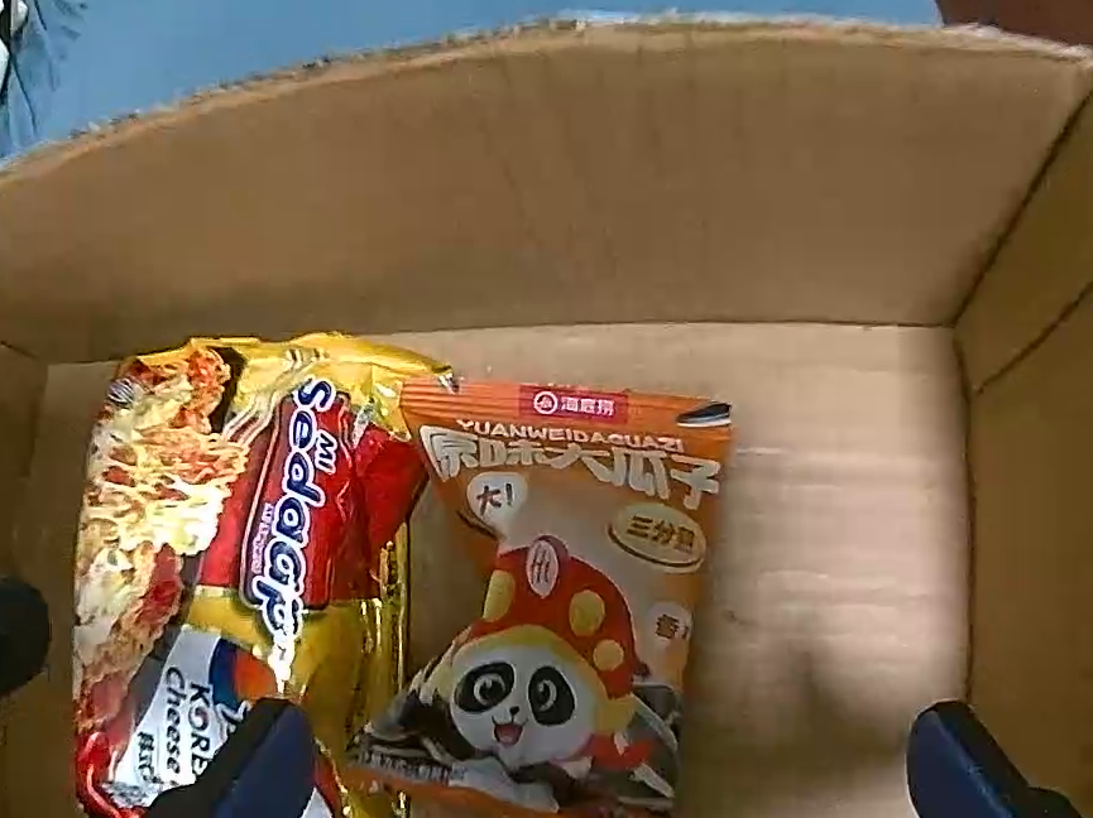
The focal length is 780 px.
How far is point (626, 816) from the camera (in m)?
0.168
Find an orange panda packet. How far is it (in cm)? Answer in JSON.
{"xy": [547, 713], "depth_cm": 16.6}
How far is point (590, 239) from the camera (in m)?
0.165
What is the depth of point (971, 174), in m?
0.129
